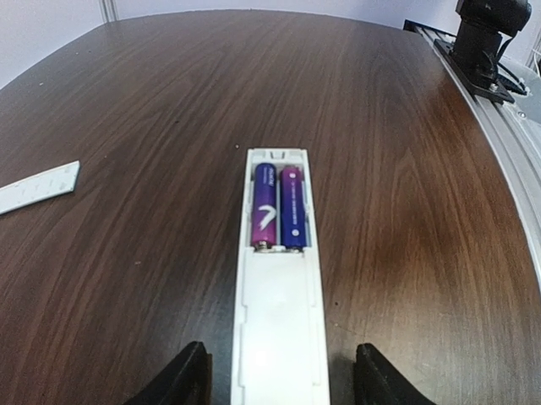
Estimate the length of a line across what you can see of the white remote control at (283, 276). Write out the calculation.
Physical span: about 2.9 cm
Endpoints: (236, 276), (320, 276)
Apparent span = 320 - 236 = 84 px
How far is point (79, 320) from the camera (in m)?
0.101
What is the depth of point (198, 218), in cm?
13.8
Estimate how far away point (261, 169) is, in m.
0.129
